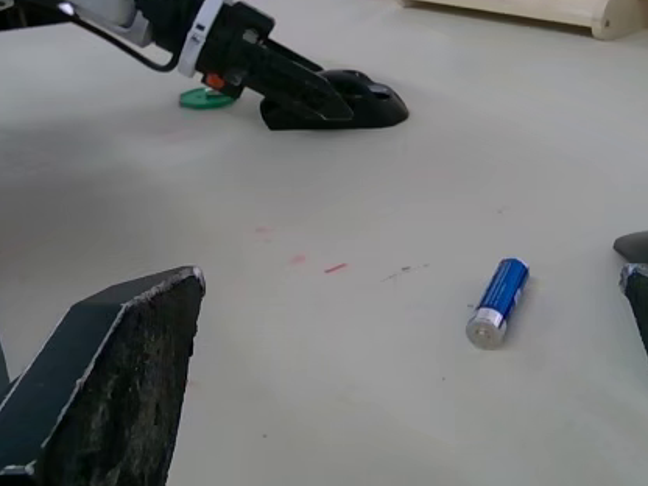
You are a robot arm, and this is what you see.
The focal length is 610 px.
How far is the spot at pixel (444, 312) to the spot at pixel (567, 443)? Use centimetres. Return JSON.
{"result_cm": 7.4}
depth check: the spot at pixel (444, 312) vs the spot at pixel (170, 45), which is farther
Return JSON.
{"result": "spot at pixel (170, 45)"}
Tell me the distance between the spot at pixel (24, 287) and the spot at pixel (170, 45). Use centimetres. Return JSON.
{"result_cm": 21.1}
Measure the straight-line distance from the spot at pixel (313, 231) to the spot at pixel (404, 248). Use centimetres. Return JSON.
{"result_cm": 4.7}
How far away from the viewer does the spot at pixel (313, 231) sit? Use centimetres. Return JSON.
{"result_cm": 30.2}
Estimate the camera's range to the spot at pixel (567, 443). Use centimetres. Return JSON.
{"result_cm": 17.9}
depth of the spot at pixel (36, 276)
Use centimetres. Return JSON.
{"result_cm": 28.3}
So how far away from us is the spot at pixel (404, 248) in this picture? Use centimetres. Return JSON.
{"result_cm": 28.4}
